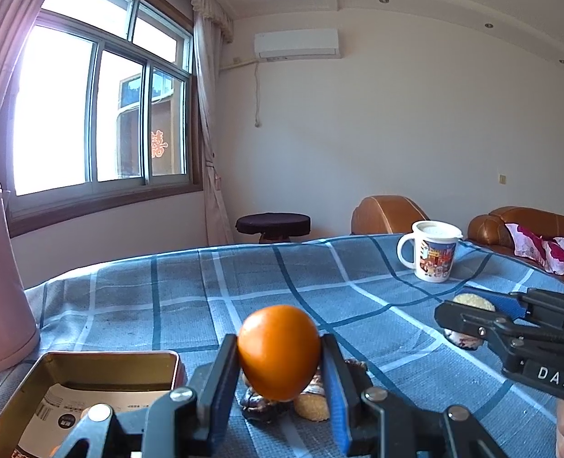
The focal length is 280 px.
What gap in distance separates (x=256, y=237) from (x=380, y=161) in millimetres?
1318

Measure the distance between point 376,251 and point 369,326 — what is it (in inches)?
8.93

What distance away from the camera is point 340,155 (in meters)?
2.442

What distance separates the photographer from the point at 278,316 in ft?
0.337

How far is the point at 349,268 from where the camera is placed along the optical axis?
0.482 meters

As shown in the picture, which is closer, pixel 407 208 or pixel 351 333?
pixel 351 333

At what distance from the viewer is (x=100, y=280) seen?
36.0 centimetres

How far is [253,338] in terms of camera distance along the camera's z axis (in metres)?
0.098

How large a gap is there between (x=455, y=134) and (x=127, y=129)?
8.956 ft

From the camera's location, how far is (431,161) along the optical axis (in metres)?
2.301

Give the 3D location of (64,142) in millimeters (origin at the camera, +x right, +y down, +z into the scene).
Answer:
(-1063, -484, 1029)

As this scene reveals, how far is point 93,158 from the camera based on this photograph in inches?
47.23

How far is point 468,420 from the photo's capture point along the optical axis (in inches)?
2.00

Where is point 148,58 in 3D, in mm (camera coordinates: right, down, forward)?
(-899, -1233, 1513)

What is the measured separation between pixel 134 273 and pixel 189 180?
201.5 cm

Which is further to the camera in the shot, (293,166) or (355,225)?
(293,166)

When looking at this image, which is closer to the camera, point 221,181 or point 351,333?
point 351,333
